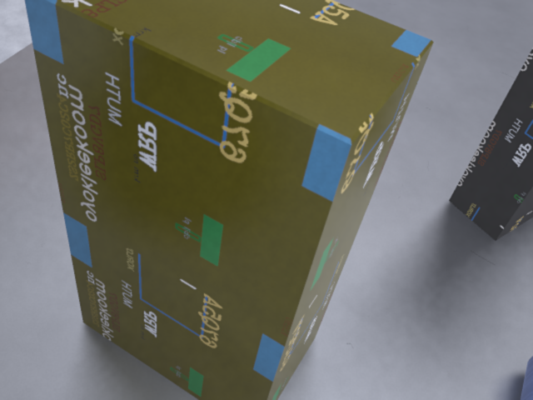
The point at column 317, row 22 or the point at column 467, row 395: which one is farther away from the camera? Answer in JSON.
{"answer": "point at column 467, row 395"}
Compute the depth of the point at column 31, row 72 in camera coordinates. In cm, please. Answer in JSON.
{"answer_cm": 38.7}
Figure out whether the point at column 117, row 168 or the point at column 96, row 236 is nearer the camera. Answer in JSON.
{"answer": "point at column 117, row 168"}
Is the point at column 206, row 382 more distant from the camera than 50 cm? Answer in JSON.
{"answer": false}
